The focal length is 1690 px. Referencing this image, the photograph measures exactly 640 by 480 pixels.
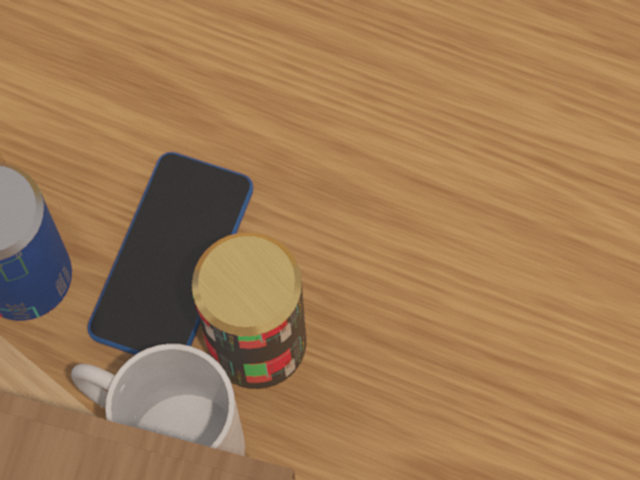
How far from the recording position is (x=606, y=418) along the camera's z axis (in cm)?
110.4

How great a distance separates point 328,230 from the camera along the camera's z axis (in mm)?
1156

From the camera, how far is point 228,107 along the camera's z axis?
1.191 metres

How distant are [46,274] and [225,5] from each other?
0.259 metres

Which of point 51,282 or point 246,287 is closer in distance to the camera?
point 246,287

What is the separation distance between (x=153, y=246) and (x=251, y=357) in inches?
5.51

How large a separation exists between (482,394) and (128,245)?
0.849ft

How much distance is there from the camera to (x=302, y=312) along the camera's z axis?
41.29 inches

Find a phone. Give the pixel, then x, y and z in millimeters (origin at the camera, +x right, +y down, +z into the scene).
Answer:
[167,254], at (-103, 10, 1143)

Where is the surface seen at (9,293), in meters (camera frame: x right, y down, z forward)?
(-0.199, 0.034, 1.080)

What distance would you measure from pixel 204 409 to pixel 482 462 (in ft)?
0.605

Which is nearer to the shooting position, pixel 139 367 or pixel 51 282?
pixel 139 367

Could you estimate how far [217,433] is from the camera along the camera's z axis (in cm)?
109.9

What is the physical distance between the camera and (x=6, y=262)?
3.389ft

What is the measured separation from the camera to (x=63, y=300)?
1141 mm

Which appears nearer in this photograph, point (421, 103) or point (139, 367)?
point (139, 367)

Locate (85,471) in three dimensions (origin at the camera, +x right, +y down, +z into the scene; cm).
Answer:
(-12.1, 12.0, 87.2)

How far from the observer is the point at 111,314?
3.701 ft
